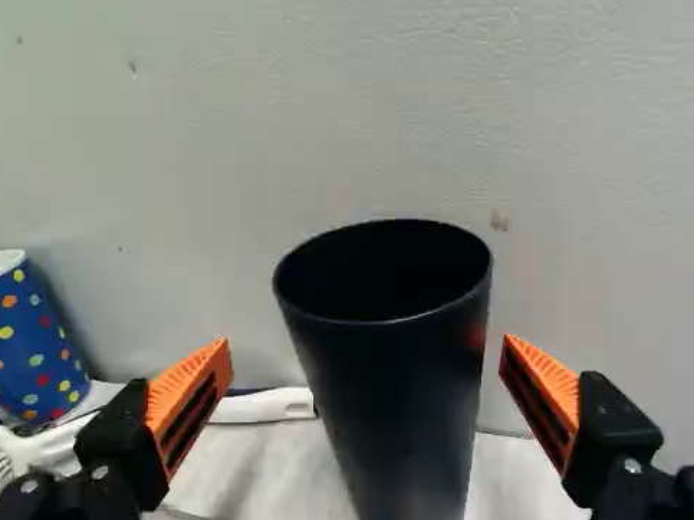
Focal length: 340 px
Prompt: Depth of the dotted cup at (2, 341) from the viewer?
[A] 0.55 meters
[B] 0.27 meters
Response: B

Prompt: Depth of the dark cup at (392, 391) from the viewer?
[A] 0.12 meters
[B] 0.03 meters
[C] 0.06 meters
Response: A

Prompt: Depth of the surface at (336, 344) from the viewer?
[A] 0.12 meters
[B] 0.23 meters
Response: A

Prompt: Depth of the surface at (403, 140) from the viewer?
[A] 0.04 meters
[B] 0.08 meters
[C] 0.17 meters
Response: C

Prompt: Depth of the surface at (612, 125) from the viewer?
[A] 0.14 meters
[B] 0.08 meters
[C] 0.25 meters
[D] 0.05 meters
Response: A

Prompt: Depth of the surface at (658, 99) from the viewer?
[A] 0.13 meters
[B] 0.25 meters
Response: A

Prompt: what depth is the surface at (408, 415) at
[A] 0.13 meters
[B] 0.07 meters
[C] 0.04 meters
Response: A

